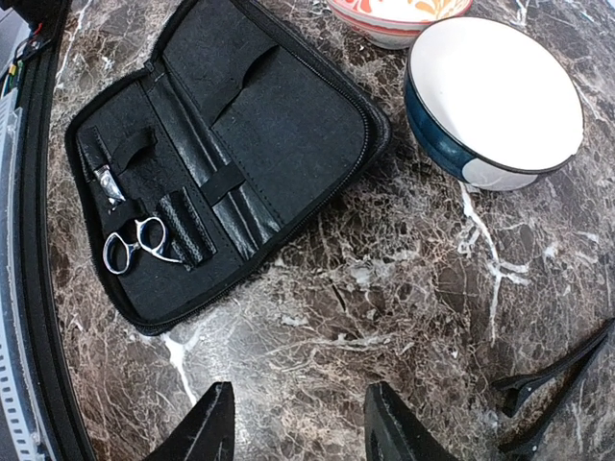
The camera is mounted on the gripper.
Prompt: aligned with the black case at column 229, row 139 within 3 centimeters?
Response: no

Prompt: By how much should the gripper move forward to bring its tips level with the black case at column 229, row 139?
Response: 15.6 centimeters

